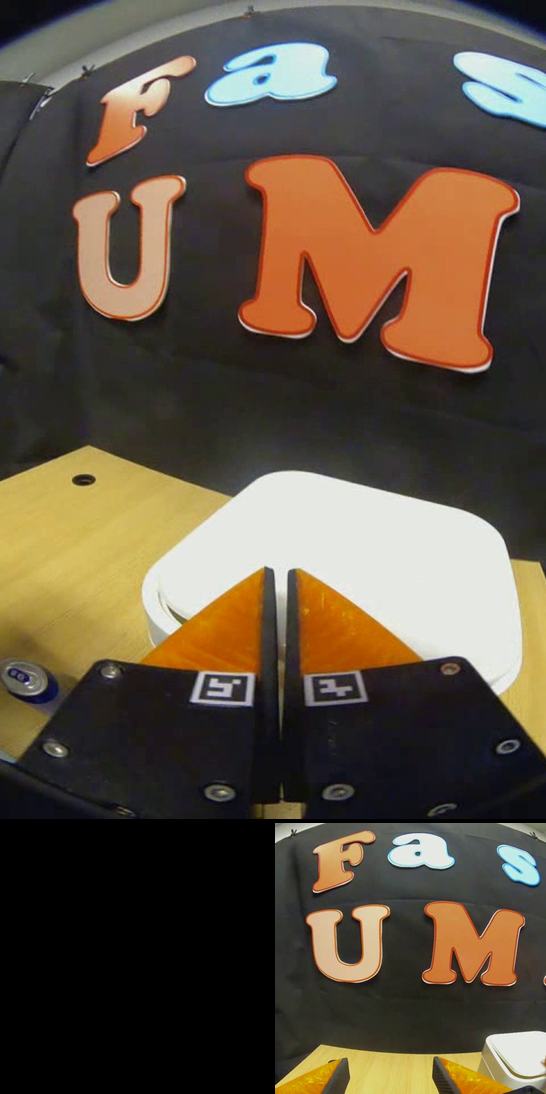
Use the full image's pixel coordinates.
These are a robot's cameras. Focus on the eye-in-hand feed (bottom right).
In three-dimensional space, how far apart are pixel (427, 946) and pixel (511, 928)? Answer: 283 mm
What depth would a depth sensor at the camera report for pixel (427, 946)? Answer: 507 mm
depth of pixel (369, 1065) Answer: 453 mm
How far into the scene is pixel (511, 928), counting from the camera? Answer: 488 mm
